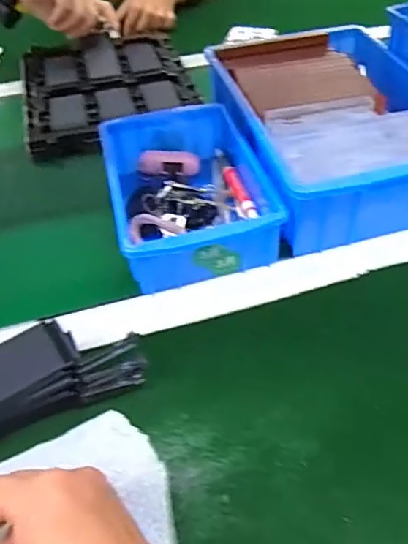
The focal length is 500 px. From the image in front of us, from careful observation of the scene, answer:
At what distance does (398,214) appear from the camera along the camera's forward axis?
433mm

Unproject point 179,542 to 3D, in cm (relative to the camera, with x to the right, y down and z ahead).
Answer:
(-1.3, 15.6, 29.9)

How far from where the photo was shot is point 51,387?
34.2cm

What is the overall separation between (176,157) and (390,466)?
0.352 meters

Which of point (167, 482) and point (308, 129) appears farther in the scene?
point (308, 129)

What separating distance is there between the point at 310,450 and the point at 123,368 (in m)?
0.138

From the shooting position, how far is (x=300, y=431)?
0.336 meters

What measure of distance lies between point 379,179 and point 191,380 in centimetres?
21.1

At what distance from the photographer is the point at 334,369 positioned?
362 mm

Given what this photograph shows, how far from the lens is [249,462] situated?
326mm

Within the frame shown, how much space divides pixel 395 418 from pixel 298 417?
6.4 cm

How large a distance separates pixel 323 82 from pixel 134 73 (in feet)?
0.910

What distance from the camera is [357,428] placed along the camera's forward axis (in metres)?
0.329

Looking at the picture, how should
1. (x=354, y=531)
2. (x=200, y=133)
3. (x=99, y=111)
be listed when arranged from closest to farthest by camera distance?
(x=354, y=531)
(x=200, y=133)
(x=99, y=111)

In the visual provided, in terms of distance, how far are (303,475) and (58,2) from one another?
62.6 centimetres

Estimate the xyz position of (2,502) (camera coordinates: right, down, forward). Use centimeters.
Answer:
(-9.4, 10.8, 24.9)

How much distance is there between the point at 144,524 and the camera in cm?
30.5

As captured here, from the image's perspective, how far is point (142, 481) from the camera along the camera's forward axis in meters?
0.323

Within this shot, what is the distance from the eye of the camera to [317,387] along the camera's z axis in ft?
1.165

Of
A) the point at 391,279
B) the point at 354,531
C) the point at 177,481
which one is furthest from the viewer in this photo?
the point at 391,279

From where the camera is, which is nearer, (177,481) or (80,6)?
(177,481)

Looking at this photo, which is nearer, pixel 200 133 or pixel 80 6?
pixel 200 133

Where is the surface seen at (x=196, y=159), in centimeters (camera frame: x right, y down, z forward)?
(-0.8, -12.1, 52.6)
